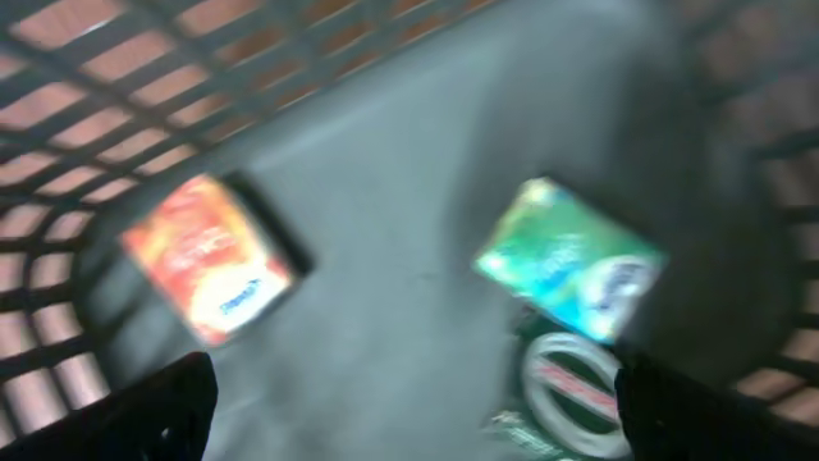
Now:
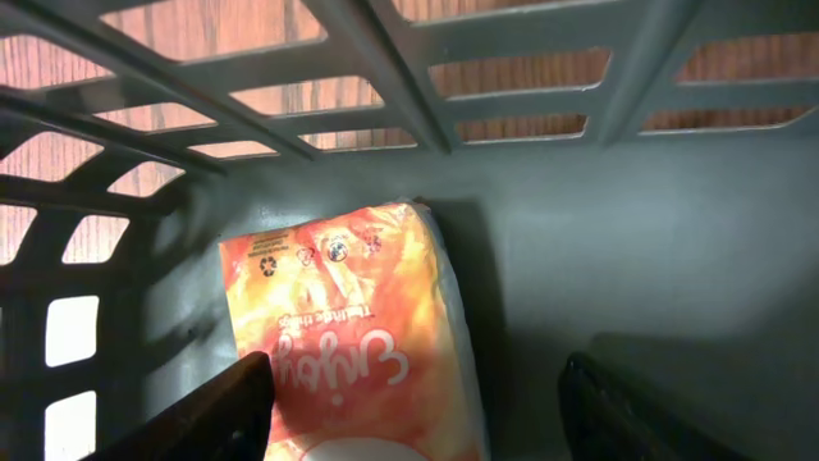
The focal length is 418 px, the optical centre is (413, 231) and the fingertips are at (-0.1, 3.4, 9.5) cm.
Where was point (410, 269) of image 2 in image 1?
[213, 199]
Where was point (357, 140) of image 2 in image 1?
[167, 159]
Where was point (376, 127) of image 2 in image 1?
[172, 148]
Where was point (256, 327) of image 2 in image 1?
[154, 257]
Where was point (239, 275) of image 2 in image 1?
[137, 240]
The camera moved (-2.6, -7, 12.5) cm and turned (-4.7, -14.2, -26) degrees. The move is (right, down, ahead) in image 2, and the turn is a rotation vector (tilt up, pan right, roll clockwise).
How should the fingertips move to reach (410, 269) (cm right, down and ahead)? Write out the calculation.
Match in image 1: (213, 199)
Lens distortion: small
Corrected for the turn = (213, 199) rotated by (4.7, 14.2, 26) degrees = (362, 111)
Shift in y = 111 - 269 = -158 px
Pixels from centre = 111 - 231 = -120 px
Depth = (focal length * move down - pixels from centre * move ahead) / shift = (418 * (-7) - (-120) * 12.5) / (-158) = (-2926 - (-1500)) / (-158) = -1426 / (-158) = 9.0 cm
Right of the camera = (x - centre x) * depth / focal length = (410 - 413) * 9.0 / 418 = -0.1 cm
Down from the camera = (y - centre y) * depth / focal length = (269 - 231) * 9.0 / 418 = 0.8 cm
From the fingertips = (right, down, depth) - fingertips = (-0.1, 0.8, 9.0) - (-0.1, 3.4, 9.5) = (0.0, -2.6, -0.5) cm
Would closing now pinch that exact spot? no
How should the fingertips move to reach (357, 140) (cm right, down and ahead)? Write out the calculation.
Match in image 1: (167, 159)
Lens distortion: small
Corrected for the turn = (167, 159) rotated by (4.7, 14.2, 26) degrees = (341, 60)
Shift in y = 60 - 140 = -80 px
Pixels from centre = 60 - 231 = -171 px
Depth = (focal length * move down - pixels from centre * move ahead) / shift = (418 * (-7) - (-171) * 12.5) / (-80) = (-2926 - (-2137.5)) / (-80) = -788.5 / (-80) = 9.9 cm
Right of the camera = (x - centre x) * depth / focal length = (357 - 413) * 9.9 / 418 = -1.3 cm
Down from the camera = (y - centre y) * depth / focal length = (140 - 231) * 9.9 / 418 = -2.2 cm
From the fingertips = (right, down, depth) - fingertips = (-1.3, -2.2, 9.9) - (-0.1, 3.4, 9.5) = (-1.2, -5.6, 0.4) cm
Would closing now pinch that exact spot? no
